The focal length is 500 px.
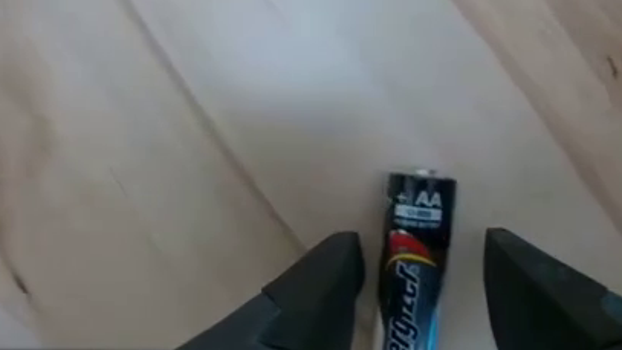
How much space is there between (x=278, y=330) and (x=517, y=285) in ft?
0.134

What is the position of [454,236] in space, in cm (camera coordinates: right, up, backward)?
(2.9, -1.2, -9.7)

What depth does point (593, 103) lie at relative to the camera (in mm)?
96

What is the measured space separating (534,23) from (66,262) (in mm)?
100

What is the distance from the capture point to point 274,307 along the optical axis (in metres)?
0.070

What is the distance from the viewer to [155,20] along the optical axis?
0.301 feet

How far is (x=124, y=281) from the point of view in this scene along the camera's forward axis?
9.4 centimetres

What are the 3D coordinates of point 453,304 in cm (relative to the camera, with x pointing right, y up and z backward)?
(2.8, -2.6, -9.6)

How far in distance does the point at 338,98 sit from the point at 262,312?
43 mm

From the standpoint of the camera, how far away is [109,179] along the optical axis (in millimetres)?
92

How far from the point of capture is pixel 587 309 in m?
0.064

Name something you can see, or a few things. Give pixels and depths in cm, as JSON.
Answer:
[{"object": "AA battery", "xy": [408, 291], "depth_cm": 9.0}]

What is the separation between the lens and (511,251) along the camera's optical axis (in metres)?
0.086

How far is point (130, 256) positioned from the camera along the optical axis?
0.308 ft
